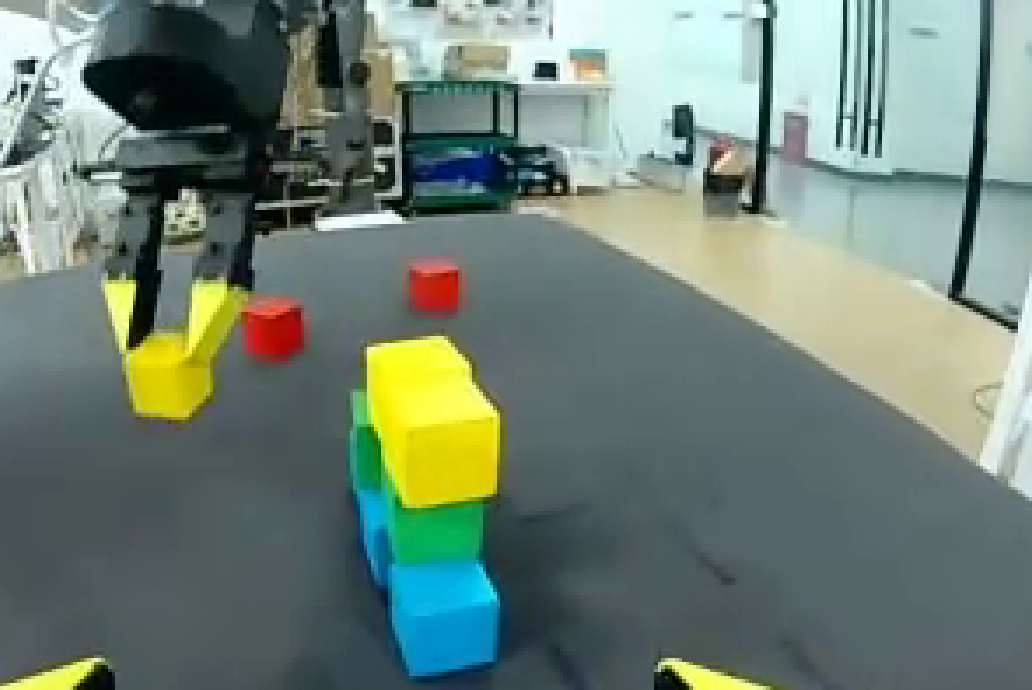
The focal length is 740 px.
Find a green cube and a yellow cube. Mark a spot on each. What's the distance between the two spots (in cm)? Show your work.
Green cube: at (425, 534), depth ~ 24.3 cm
Yellow cube: at (166, 383), depth ~ 32.8 cm
Difference in the image plane ~ 12.9 cm
Depth difference = 32.8 - 24.3 = 8.5 cm
Distance = sqrt(difference in the image plane**2 + depth difference**2) = sqrt(12.9**2 + 8.5**2) = 15.4 cm
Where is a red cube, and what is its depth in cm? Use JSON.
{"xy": [439, 281], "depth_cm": 54.5}
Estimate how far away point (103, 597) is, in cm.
27.5
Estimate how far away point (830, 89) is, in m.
3.344
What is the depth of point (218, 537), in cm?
31.2
